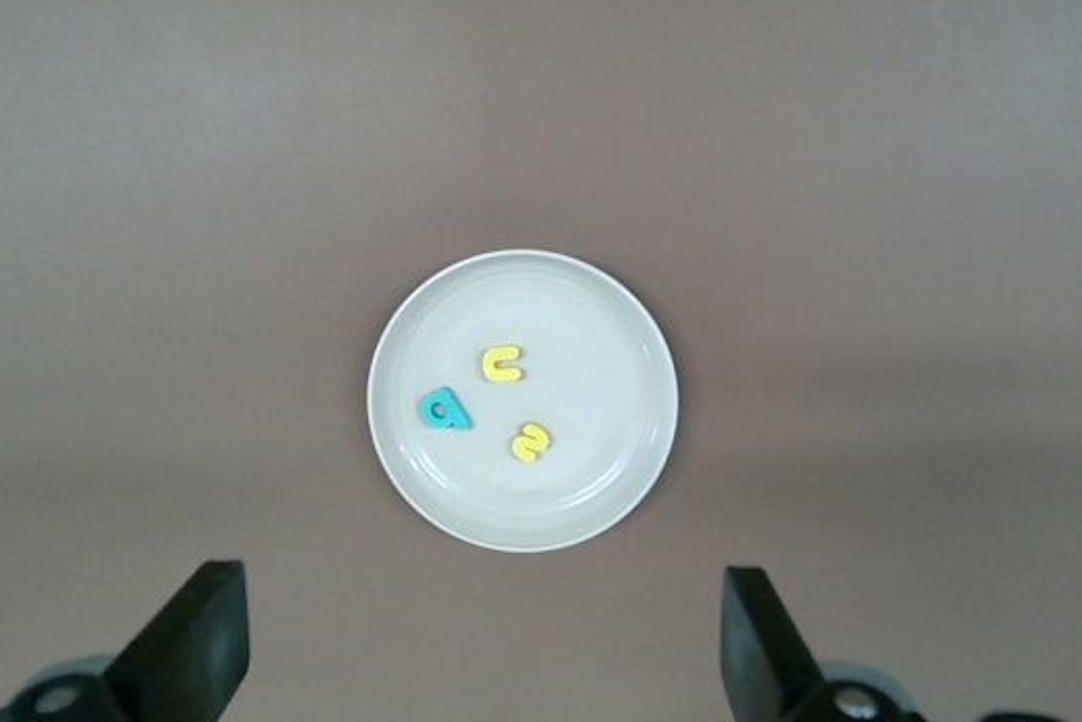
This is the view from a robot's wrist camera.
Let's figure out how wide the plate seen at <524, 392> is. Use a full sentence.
In reality, the plate seen at <524, 392> is 19.8 centimetres wide.

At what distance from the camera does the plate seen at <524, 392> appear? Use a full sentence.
Seen from the camera, the plate seen at <524, 392> lies at a depth of 53.7 centimetres.

